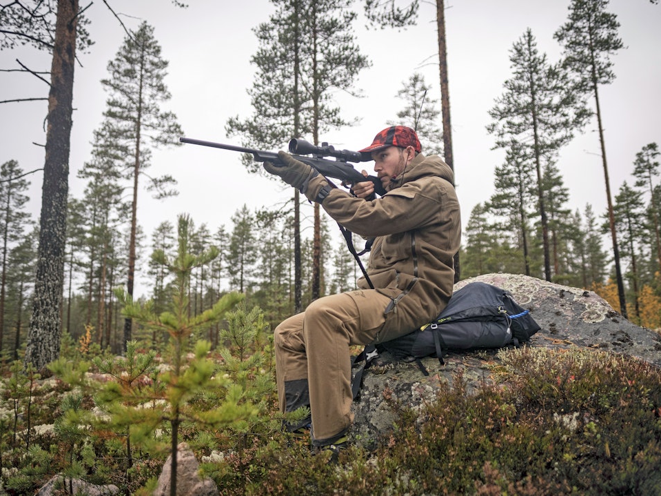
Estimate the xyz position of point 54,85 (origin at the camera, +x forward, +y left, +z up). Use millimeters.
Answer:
(8411, 6511, 3850)

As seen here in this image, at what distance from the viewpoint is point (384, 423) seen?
277cm

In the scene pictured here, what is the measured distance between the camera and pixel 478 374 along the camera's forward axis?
3.11m

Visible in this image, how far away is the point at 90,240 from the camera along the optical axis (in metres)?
25.5

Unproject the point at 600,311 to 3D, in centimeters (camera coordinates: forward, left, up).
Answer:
(482, -384, -90)

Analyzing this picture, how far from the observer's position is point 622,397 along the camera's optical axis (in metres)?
2.31

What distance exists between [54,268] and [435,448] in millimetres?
9202

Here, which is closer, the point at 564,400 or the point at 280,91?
the point at 564,400

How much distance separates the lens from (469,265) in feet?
100

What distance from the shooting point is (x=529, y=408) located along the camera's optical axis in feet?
8.23

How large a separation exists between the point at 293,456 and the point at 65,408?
1441 mm

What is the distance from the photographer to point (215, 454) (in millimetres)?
3465

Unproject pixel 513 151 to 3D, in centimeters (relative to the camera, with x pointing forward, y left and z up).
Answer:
(2269, -1216, 641)

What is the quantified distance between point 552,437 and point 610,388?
2.62 ft

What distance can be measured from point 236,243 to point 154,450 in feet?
107

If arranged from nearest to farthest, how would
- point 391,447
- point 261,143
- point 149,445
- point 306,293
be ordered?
point 149,445 < point 391,447 < point 261,143 < point 306,293

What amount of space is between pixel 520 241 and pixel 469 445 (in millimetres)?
39218

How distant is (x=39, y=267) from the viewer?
314 inches

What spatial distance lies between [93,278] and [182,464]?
36.2 metres

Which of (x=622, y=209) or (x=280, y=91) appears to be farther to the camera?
(x=622, y=209)

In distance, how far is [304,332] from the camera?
2.78 meters

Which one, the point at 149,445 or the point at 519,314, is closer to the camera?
the point at 149,445

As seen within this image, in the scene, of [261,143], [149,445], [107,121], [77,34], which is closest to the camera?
[149,445]
